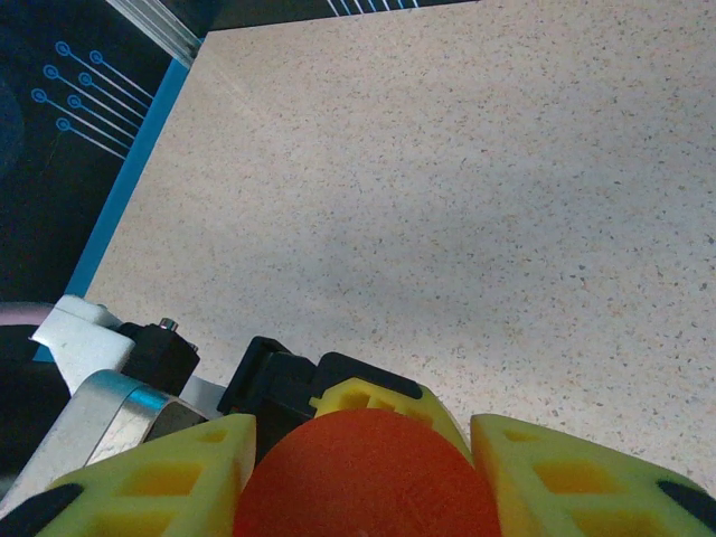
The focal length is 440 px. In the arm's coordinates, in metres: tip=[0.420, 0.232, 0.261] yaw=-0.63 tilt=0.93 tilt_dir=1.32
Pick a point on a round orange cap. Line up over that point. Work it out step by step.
Round orange cap: pixel (364, 476)
Where the gripper would land: (366, 435)
Gap right in the picture ≈ 0.005 m
Gap up in the picture ≈ -0.007 m
Picture right, in the arm's axes = (cos(yaw), sin(yaw)) = (cos(-0.63), sin(-0.63)) = (0.808, -0.589)
Picture up, in the arm's axes = (-sin(yaw), cos(yaw)) = (0.589, 0.808)
Move = gap right × picture right + gap up × picture up = 0.005 × (0.808, -0.589) + (-0.007) × (0.589, 0.808) = (0.000, -0.009) m
New position = tip + move = (0.420, 0.232) + (0.000, -0.009) = (0.420, 0.223) m
Distance to move = √(0.000² + (-0.009)²) = 0.009 m
Lined up to begin with (within 0.02 m)? 0.009 < 0.02, so yes
